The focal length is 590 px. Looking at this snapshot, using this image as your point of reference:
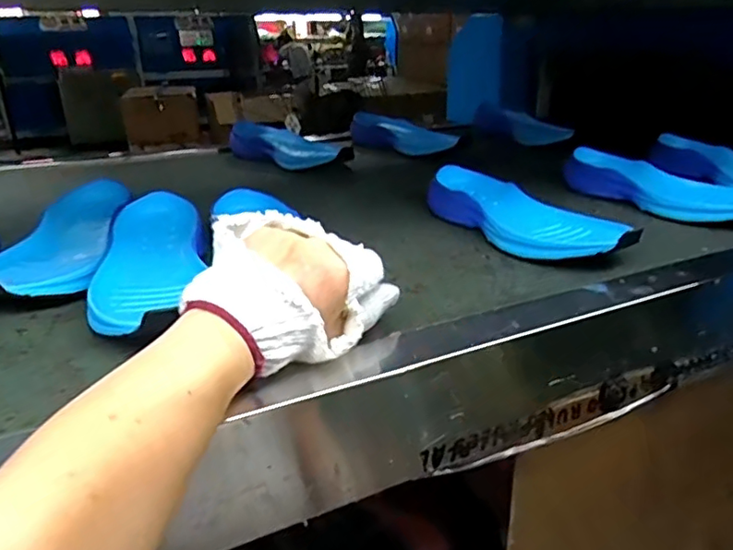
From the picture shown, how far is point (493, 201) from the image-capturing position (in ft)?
2.099

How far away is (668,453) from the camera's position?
542 mm

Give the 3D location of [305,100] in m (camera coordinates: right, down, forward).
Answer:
(-0.173, -0.493, 1.650)

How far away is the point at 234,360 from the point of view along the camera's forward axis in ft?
1.060

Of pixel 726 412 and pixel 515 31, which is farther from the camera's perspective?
pixel 515 31

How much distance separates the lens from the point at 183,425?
283 millimetres

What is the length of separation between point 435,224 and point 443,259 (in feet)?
0.325

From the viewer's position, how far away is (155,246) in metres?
0.529

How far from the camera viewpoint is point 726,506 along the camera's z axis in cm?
61.6

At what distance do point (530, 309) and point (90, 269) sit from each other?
34.6cm

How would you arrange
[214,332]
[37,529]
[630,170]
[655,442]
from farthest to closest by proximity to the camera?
[630,170] > [655,442] > [214,332] > [37,529]

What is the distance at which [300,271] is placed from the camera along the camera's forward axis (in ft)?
1.179

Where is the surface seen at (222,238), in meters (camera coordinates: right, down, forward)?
(-0.092, -0.023, 0.374)

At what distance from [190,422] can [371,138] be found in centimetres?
74.4

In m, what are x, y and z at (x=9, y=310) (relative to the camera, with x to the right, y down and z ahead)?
(-0.277, 0.028, 0.456)

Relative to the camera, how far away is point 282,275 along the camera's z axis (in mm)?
355

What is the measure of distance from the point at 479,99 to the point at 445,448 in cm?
100.2

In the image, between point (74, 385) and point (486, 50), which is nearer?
point (74, 385)

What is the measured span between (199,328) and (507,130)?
2.533 feet

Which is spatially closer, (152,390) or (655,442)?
(152,390)

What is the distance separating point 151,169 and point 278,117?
3.015 ft

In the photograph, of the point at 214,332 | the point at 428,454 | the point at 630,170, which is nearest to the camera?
the point at 214,332

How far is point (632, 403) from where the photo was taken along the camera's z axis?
48.1 cm
